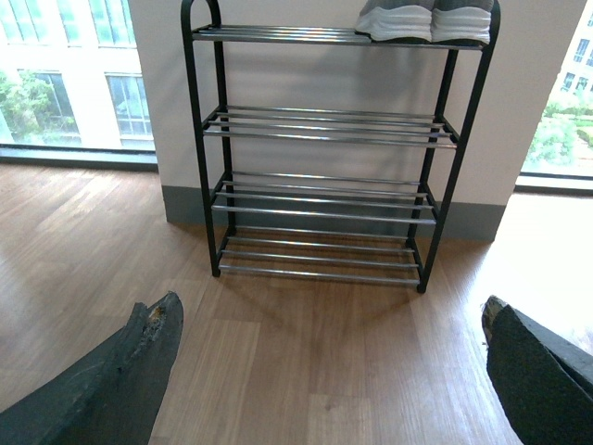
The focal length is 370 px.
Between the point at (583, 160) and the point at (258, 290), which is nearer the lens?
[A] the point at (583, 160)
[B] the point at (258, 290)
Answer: B
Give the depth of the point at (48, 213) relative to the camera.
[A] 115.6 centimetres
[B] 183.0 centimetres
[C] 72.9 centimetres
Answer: A
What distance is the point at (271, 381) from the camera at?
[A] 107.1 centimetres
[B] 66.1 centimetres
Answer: B
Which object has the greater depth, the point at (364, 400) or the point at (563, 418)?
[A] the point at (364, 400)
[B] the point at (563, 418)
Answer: A
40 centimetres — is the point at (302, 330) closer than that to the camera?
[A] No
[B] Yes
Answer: A
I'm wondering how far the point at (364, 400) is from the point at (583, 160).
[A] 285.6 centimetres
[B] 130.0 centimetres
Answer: B
